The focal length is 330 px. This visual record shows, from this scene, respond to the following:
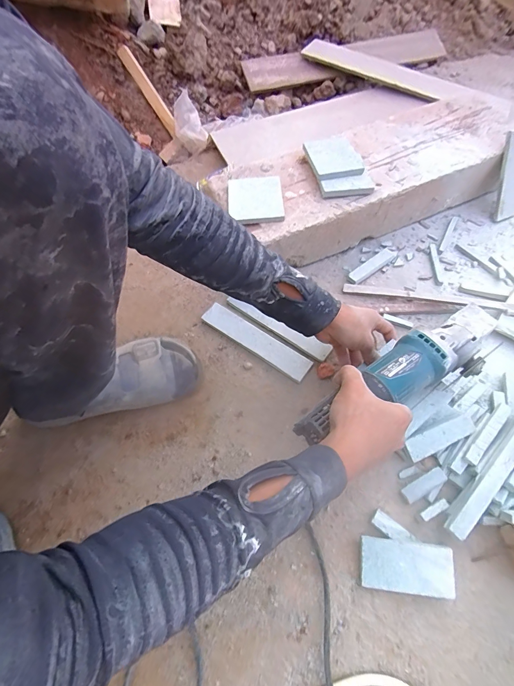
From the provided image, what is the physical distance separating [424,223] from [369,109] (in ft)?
1.395

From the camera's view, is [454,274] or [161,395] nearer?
[161,395]

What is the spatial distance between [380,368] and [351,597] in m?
0.268

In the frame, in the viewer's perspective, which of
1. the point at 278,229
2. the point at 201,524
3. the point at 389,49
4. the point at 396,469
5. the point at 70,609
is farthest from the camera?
the point at 389,49

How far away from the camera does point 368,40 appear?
3.138 ft

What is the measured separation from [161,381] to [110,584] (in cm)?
29.8

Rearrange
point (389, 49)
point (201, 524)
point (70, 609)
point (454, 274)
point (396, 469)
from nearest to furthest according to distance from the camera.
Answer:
1. point (70, 609)
2. point (201, 524)
3. point (396, 469)
4. point (454, 274)
5. point (389, 49)

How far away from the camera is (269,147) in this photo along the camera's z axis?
31.18 inches

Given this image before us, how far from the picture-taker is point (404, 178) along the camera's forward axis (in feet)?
1.898

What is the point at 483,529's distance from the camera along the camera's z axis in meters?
0.407

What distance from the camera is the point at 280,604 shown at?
37.9 centimetres

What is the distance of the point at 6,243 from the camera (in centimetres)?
15.4

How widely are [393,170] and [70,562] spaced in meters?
0.695

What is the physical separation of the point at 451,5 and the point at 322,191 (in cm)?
108.6

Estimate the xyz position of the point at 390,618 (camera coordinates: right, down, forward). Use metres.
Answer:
(0.150, 0.308, 0.369)

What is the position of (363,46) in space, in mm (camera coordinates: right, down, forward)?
(305, -843, 939)

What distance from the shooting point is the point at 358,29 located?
1.007m

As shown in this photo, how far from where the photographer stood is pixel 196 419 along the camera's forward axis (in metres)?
0.490

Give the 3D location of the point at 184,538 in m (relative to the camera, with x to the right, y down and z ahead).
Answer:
(-0.048, 0.130, 0.219)

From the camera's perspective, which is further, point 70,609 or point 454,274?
point 454,274

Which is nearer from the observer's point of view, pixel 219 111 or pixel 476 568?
pixel 476 568

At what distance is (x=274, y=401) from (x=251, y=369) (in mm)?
64

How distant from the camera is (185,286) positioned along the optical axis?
609mm
